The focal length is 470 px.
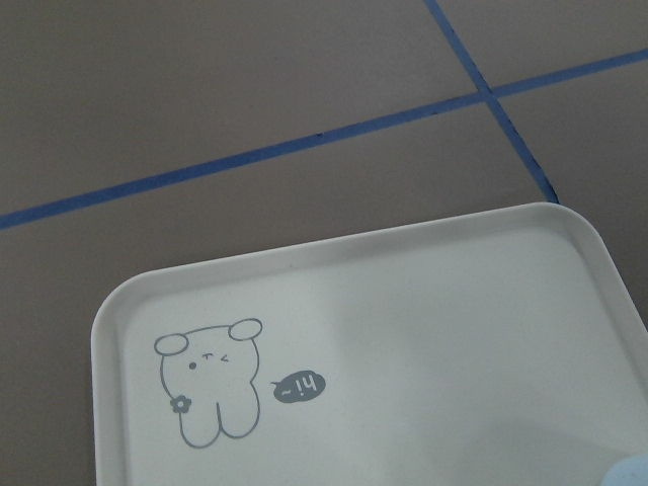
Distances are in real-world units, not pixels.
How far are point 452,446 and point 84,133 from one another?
302 millimetres

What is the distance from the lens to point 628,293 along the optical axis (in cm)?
29.8

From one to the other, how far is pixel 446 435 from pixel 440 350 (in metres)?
0.046

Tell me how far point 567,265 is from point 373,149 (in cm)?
14.8

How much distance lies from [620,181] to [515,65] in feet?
0.391

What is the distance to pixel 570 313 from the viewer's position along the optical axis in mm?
288

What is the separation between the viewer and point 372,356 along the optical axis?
0.885 feet

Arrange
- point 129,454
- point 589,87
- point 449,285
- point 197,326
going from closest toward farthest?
point 129,454 → point 197,326 → point 449,285 → point 589,87

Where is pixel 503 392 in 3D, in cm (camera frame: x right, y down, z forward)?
(10.1, 8.3, 26.7)

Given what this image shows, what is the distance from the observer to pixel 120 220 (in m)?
0.294

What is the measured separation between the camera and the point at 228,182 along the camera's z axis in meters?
0.310

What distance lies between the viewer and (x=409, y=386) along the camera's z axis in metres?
0.265

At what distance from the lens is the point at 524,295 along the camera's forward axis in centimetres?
29.1

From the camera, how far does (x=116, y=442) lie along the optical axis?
0.240 m

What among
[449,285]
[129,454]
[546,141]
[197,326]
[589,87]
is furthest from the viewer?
[589,87]

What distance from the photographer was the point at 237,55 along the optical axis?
354mm

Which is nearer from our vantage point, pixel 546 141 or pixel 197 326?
pixel 197 326

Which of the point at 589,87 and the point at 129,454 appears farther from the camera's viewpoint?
the point at 589,87

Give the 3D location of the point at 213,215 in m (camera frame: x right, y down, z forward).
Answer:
(-0.071, -0.020, 0.300)

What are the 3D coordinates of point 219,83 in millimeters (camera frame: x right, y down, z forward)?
(-77, -118, 342)

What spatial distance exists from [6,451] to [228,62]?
0.281 meters

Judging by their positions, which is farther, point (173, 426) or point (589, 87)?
point (589, 87)

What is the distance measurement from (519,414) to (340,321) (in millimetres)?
112
